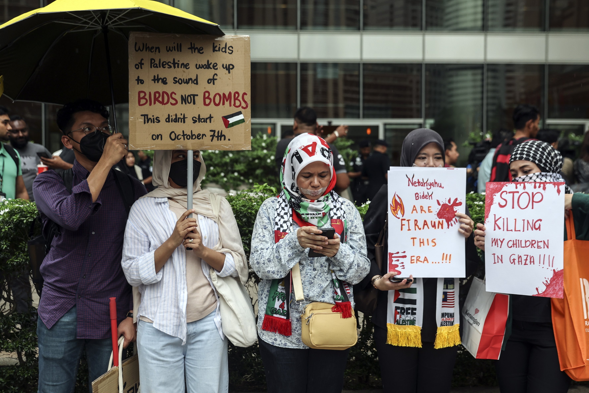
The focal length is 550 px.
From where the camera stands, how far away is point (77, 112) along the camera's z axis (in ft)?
9.62

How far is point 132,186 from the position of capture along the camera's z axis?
3.12 meters

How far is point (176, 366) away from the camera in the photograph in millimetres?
2878

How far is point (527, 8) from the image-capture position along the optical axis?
14.9 metres

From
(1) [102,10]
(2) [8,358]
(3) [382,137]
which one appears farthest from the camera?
(3) [382,137]

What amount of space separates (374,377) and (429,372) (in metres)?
1.04

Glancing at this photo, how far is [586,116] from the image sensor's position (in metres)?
14.9

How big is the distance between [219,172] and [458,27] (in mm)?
8505

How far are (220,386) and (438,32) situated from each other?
1364 cm

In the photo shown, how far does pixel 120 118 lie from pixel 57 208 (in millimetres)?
12190

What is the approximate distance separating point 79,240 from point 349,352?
2.04 metres

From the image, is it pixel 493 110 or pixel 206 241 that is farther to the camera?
pixel 493 110

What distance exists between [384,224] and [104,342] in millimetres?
1670

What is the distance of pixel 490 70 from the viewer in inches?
585

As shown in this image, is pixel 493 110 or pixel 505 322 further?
pixel 493 110

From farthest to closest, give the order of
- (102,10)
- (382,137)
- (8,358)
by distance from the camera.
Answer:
(382,137) → (8,358) → (102,10)

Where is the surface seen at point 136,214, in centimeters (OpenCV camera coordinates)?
(-82, 9, 288)

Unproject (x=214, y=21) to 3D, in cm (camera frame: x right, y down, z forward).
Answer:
(-211, -463, 1466)

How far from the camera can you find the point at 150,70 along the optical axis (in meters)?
2.85

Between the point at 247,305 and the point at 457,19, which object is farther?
the point at 457,19

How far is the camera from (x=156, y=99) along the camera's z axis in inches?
113

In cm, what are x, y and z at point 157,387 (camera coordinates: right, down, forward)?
(-71, 98, 285)

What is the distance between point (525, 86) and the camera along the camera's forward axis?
14927mm
